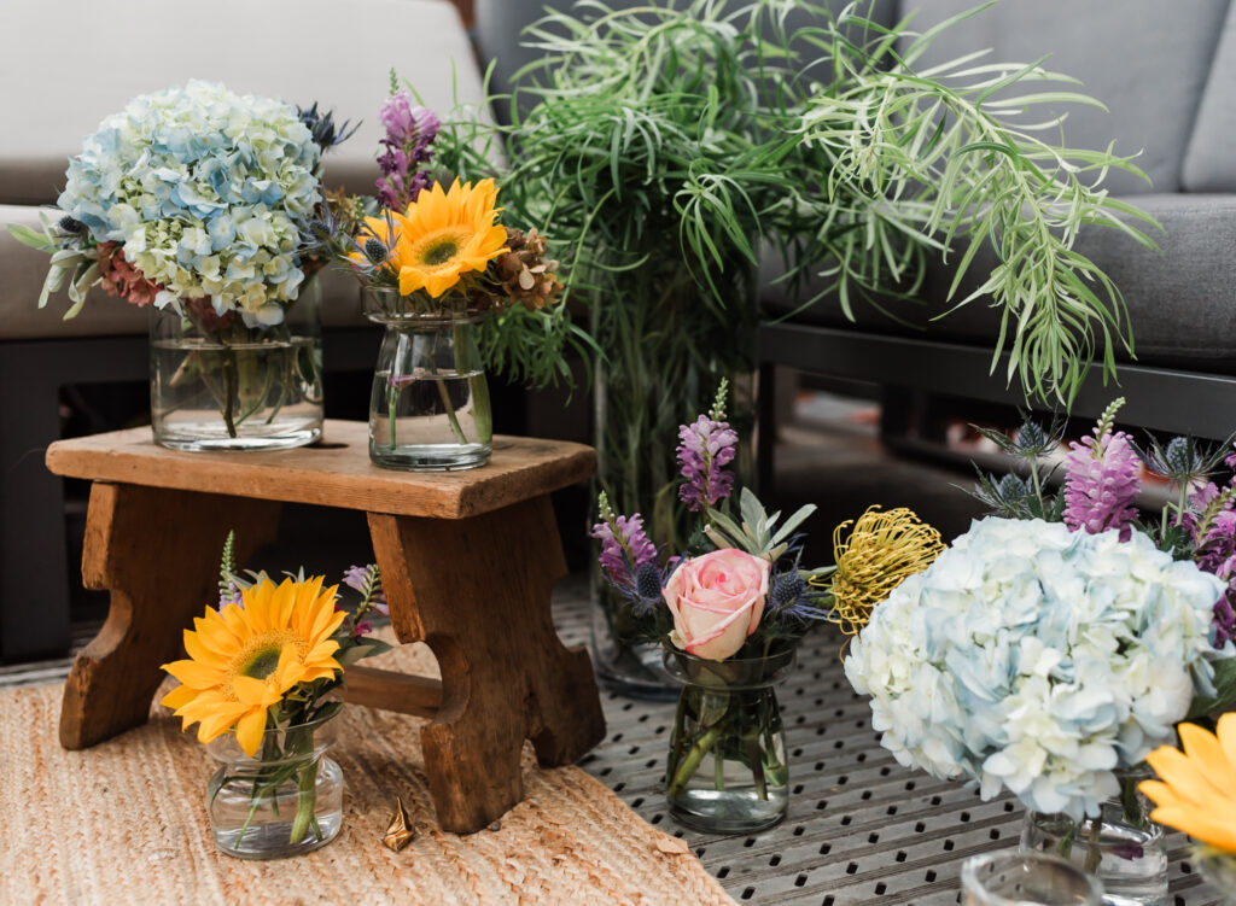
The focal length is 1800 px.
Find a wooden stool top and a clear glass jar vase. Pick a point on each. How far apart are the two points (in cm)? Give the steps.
Wooden stool top: pixel (328, 471), depth ≈ 116.0 cm
Clear glass jar vase: pixel (651, 414), depth ≈ 137.4 cm
Difference across the image ≈ 21.4 cm
Depth difference = 137.4 - 116.0 = 21.4 cm
Straight-line distance = sqrt(difference across the image^2 + depth difference^2) = sqrt(21.4^2 + 21.4^2) = 30.3 cm
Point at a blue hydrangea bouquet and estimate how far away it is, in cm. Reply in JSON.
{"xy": [203, 245], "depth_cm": 114.1}
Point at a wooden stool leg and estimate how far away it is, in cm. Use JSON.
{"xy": [488, 650], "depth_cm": 118.6}
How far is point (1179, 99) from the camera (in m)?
1.516
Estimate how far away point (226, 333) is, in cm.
122.0
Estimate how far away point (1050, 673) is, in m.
0.932
